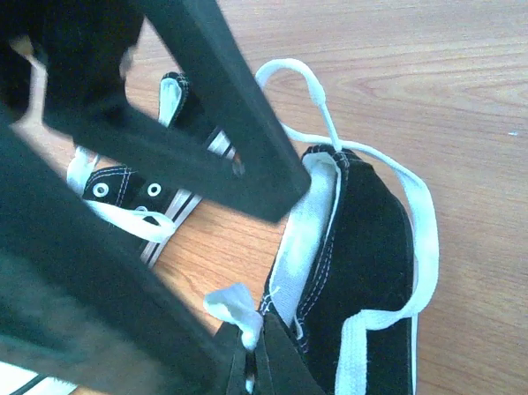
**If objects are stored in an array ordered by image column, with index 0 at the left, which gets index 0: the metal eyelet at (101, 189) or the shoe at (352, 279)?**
the metal eyelet

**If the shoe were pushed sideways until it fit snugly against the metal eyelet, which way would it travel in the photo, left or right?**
left

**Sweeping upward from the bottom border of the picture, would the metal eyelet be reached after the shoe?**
yes

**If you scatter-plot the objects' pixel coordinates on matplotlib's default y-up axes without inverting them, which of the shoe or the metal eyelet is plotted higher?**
the shoe

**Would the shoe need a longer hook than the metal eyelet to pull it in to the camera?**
no

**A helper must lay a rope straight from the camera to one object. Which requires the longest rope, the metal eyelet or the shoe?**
the metal eyelet

